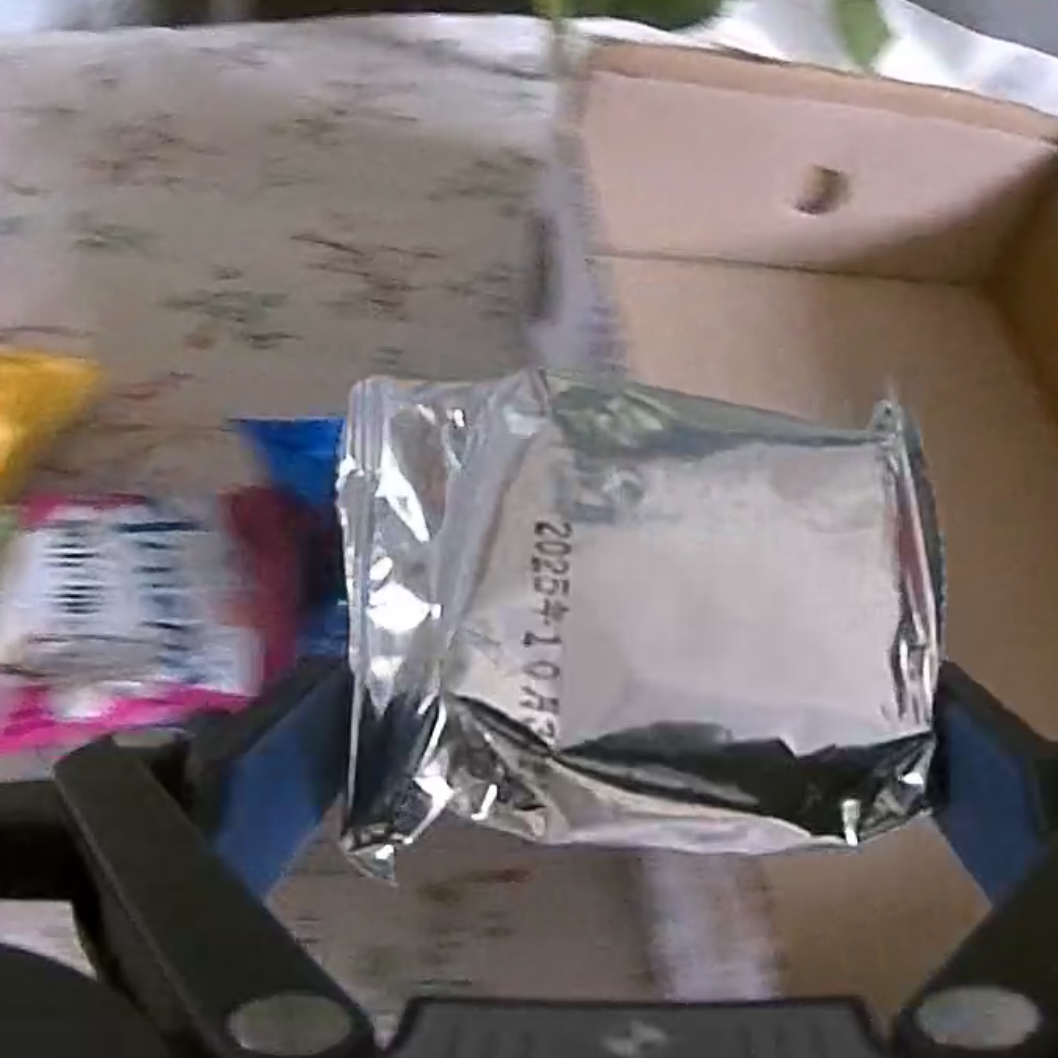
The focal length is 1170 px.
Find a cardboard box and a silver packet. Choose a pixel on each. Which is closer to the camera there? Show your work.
Cardboard box: pixel (790, 239), depth: about 39.8 cm
Silver packet: pixel (651, 621), depth: about 12.4 cm
Compare the depths: 12.4 < 39.8
Answer: silver packet
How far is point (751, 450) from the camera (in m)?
0.134
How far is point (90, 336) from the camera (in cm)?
33.2
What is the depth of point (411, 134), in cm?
44.6
